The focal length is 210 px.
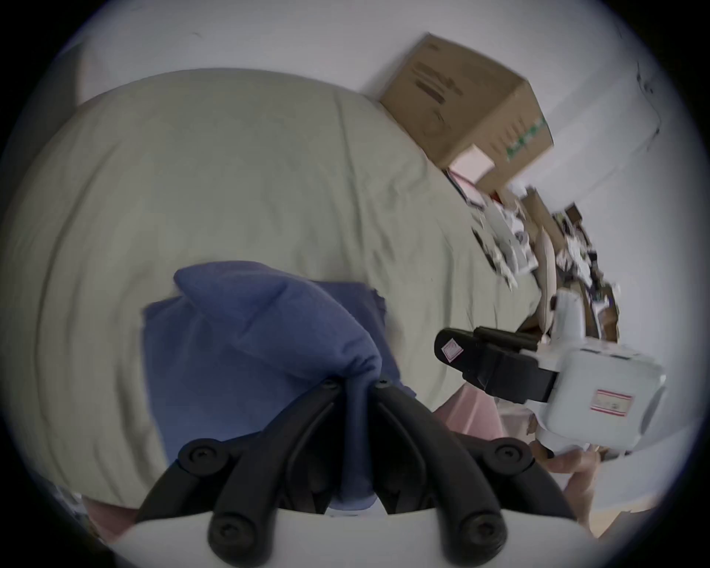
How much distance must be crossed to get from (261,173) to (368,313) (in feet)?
0.821

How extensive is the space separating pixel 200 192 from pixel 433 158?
73.7 centimetres

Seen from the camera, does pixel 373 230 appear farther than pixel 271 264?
Yes

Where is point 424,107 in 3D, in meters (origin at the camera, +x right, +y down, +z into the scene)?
(0.278, -0.713, 0.615)

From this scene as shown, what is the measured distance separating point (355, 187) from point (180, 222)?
276 millimetres

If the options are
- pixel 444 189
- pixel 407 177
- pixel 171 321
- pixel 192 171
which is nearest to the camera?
pixel 171 321

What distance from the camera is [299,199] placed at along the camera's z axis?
27.4 cm

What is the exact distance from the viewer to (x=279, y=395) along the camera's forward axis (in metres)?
0.159

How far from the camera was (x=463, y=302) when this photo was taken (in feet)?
1.157

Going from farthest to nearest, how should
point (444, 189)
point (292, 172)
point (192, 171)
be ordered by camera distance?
point (444, 189), point (292, 172), point (192, 171)

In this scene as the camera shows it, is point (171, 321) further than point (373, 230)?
No

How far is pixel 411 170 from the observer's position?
1.623ft

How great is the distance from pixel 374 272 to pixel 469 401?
0.258 m

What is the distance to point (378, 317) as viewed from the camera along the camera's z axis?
0.778ft

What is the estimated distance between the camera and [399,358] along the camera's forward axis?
0.800ft

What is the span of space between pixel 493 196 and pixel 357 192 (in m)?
0.990

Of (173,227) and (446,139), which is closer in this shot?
(173,227)

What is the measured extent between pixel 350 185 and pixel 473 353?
31.3cm

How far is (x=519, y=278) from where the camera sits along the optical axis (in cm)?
58.6

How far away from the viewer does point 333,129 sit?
0.418 m

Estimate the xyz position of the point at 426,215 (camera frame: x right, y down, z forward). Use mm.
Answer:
(152, -149, 419)

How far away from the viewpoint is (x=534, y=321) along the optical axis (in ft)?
2.856

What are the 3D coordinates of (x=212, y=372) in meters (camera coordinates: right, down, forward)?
(-0.121, 0.075, 0.142)
